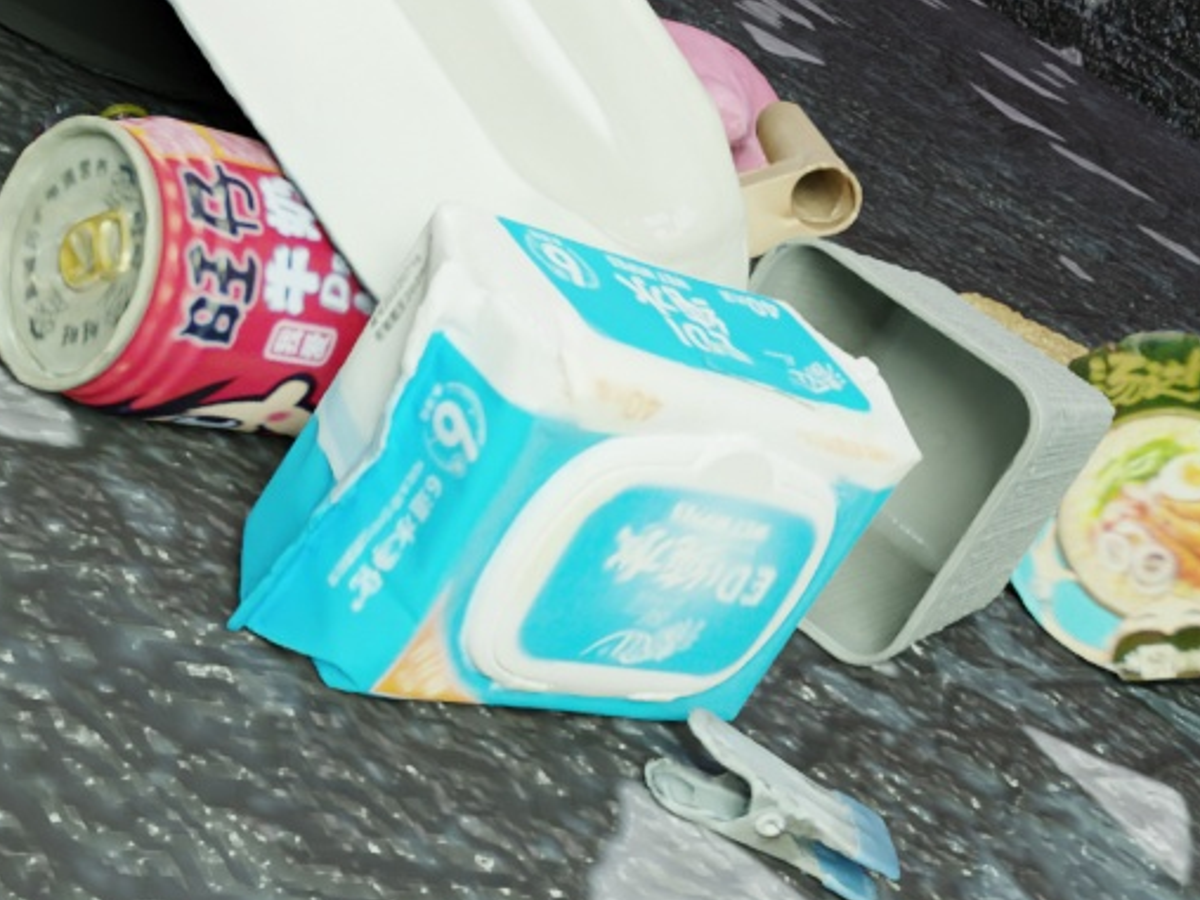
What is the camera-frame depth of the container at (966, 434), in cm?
62.6
